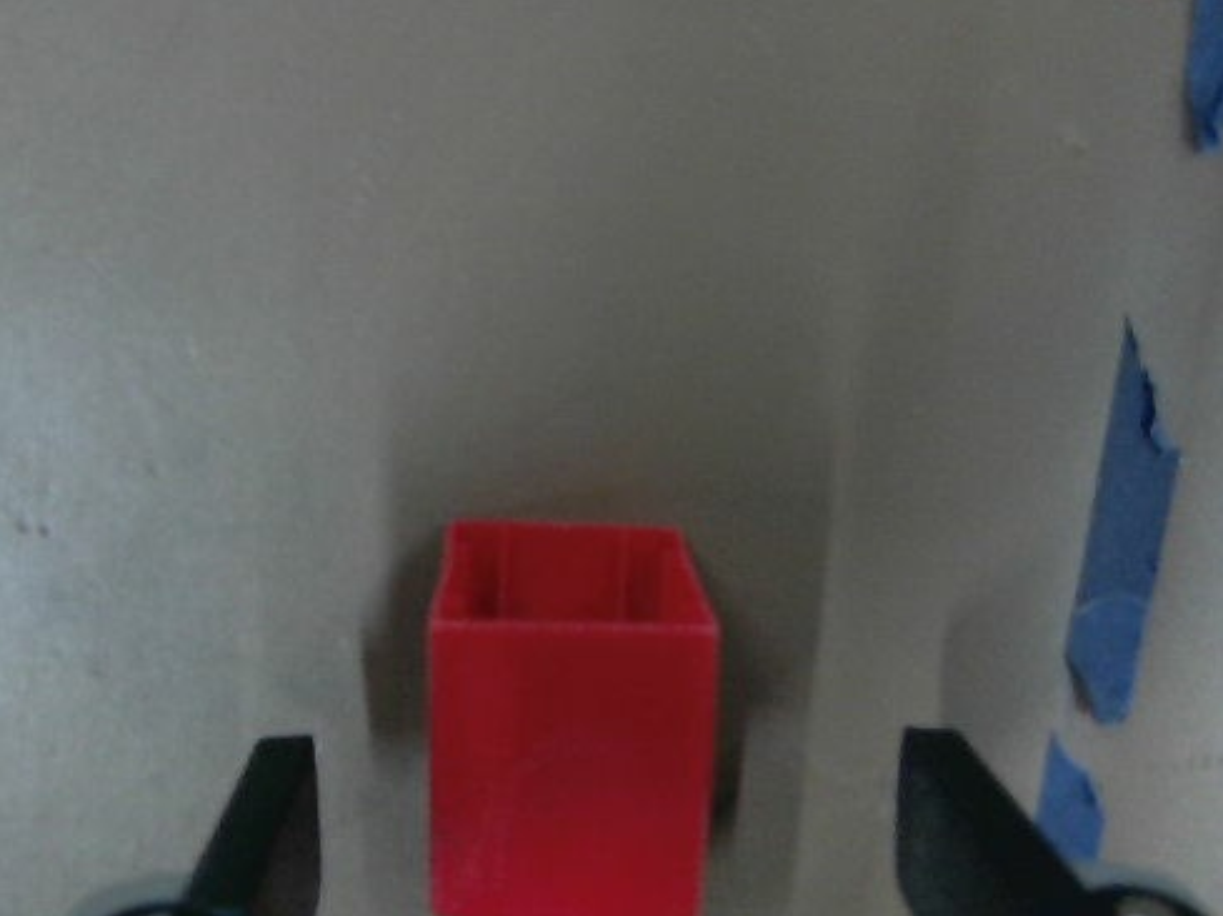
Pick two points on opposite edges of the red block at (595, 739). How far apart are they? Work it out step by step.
Real size: about 3.0 cm
Edges: (433, 739), (714, 739)
Size in pixels = 714 - 433 = 281 px
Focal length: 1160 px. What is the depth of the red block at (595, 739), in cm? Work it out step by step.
Depth = focal length * real size / size in pixels = 1160 * 3.0 / 281 = 12.4 cm
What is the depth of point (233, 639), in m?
0.16
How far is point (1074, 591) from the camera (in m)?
0.16
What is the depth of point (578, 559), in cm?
15.0
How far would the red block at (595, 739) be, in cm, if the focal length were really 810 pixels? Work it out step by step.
Depth = focal length * real size / size in pixels = 810 * 3.0 / 281 = 8.6 cm
